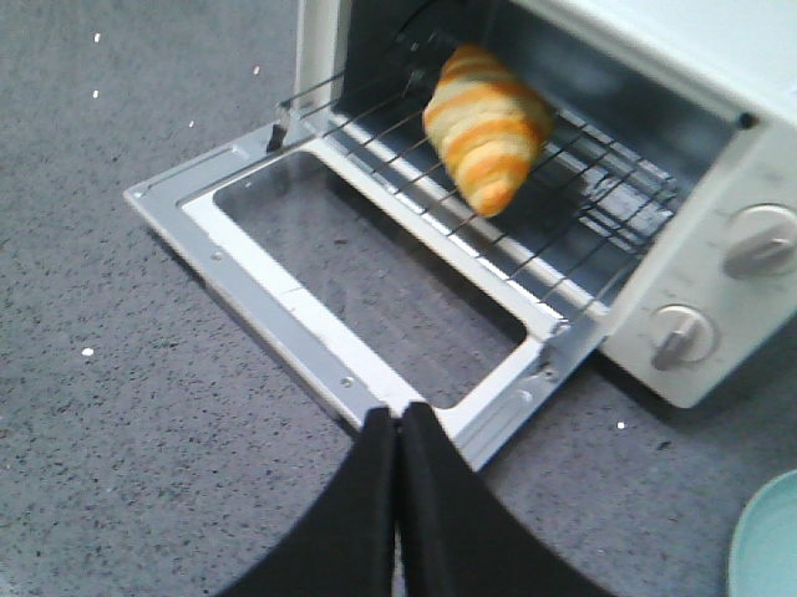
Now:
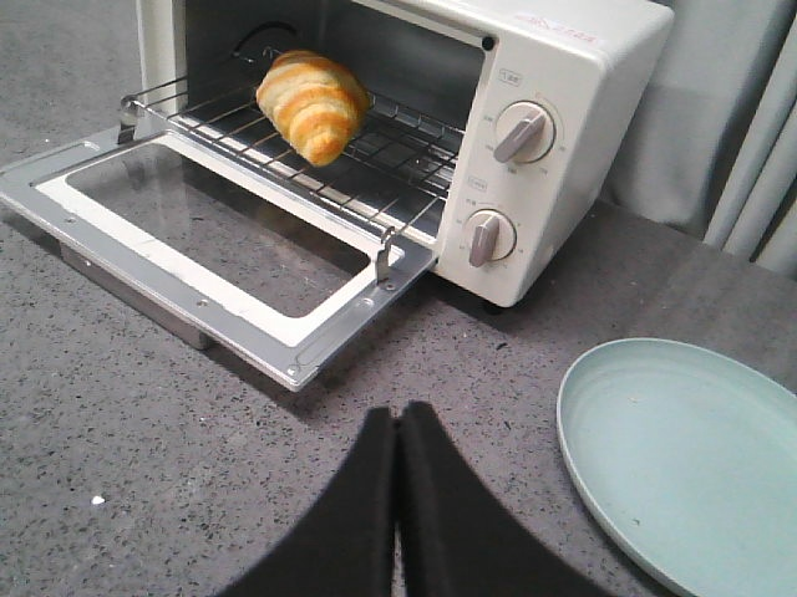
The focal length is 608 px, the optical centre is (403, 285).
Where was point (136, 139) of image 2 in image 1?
[285, 145]
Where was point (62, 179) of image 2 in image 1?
[210, 197]
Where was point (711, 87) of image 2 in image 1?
out of view
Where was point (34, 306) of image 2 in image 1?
[175, 349]
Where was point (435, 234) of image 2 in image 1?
[605, 303]
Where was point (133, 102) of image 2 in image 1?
[287, 110]
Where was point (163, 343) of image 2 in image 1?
[300, 409]
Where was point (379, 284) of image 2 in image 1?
[538, 370]
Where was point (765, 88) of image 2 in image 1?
out of view
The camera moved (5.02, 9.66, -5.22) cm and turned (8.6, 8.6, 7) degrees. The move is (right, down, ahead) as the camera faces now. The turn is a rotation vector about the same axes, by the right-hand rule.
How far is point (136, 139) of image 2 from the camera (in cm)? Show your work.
In image 1: (285, 145)
Lens distortion: small
With the camera's turn undone = (285, 145) rotated by (-8.6, -8.6, -7) degrees = (179, 256)
Shift in y = 256 - 139 = 117 px
Pixels from centre = 256 - 285 = -29 px
Depth = (focal length * move down - pixels from centre * move ahead) / shift = (608 * 9.66 - (-29) * (-5.22)) / 117 = (5873.28 - 151.38) / 117 = 5721.9 / 117 = 48.9 cm
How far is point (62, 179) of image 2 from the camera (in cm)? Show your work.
In image 1: (210, 197)
Lens distortion: small
With the camera's turn undone = (210, 197) rotated by (-8.6, -8.6, -7) degrees = (101, 317)
Shift in y = 317 - 179 = 138 px
Pixels from centre = 317 - 285 = 32 px
Depth = (focal length * move down - pixels from centre * move ahead) / shift = (608 * 9.66 - 32 * (-5.22)) / 138 = (5873.28 - (-167.04)) / 138 = 6040.32 / 138 = 43.8 cm
